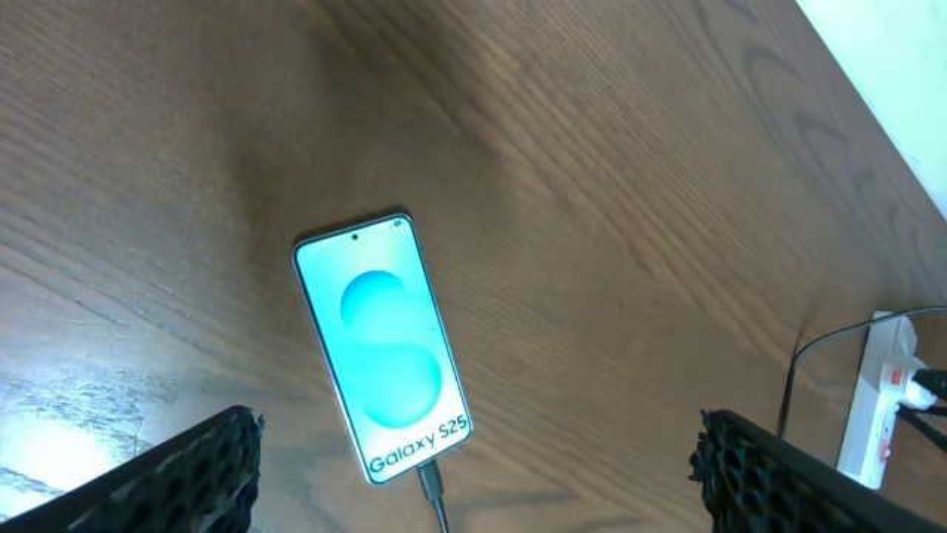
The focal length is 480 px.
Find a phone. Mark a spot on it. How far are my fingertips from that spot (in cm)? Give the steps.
Where the fingertips would meet: at (472, 437), depth ≈ 9.5 cm
Phone: at (360, 264), depth ≈ 26.8 cm
Ahead = object depth - fingertip depth = 26.8 - 9.5 = 17.3 cm
Right of the fingertips ≈ -6.4 cm
Down from the fingertips ≈ -3.5 cm
Straight-line distance = √(ahead² + right² + down²) = √(17.3² + (-6.4)² + (-3.5)²) = 18.8 cm
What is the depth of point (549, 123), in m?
0.340
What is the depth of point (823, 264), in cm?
52.8
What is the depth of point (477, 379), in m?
0.313
